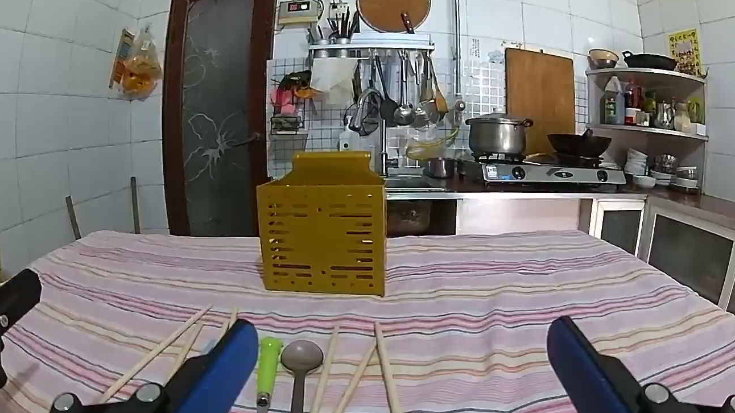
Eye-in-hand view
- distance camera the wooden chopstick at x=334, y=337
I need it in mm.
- Looks like 302 mm.
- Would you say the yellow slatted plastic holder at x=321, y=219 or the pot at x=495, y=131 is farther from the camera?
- The pot is further away.
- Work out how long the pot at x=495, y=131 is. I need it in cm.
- 23.3 cm end to end.
